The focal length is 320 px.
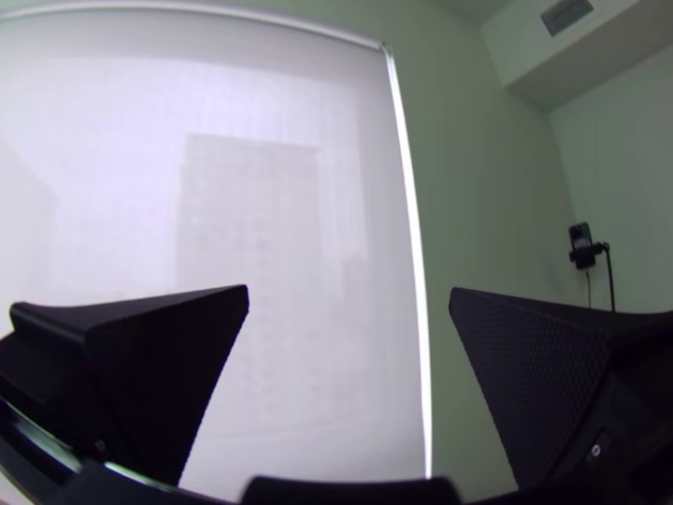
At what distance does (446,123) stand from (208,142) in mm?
674

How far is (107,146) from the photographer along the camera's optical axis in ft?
1.58

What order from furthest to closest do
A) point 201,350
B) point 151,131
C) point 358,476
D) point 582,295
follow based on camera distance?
point 582,295 → point 358,476 → point 151,131 → point 201,350

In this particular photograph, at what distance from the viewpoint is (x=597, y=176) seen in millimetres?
1039

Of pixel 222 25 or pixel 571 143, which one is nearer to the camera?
pixel 222 25

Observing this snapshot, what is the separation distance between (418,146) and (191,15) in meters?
0.70

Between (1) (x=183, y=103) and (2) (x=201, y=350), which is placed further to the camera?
(1) (x=183, y=103)

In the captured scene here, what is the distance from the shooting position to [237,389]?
0.52 m

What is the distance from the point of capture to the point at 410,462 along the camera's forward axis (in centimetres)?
63.6

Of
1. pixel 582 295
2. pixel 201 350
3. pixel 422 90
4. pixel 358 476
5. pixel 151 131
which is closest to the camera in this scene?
pixel 201 350

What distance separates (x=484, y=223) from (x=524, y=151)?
465mm

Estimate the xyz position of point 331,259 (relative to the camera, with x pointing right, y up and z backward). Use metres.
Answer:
(-0.010, -0.014, -0.646)

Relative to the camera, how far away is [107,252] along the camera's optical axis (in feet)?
1.52

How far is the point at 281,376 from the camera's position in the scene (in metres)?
0.56

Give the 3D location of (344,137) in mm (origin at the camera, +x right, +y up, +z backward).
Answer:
(17, 262, -705)

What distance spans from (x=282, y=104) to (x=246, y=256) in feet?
1.14

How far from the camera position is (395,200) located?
2.418 ft

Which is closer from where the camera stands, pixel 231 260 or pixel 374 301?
pixel 231 260

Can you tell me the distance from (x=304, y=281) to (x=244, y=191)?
207 mm

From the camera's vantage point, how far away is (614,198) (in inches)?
38.36

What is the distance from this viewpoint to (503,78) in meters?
1.08

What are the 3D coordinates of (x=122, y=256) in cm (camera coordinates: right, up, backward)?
(-37.5, -1.9, -47.6)

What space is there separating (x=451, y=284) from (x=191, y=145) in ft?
2.21
